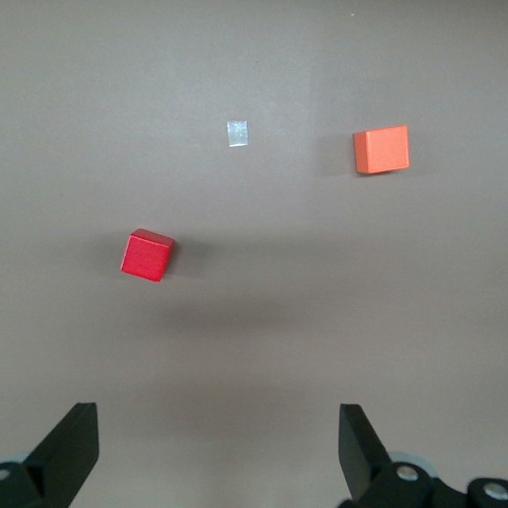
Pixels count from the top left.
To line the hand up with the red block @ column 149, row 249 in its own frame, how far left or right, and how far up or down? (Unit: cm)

left: 11 cm; up: 4 cm

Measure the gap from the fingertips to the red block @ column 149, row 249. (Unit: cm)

36 cm

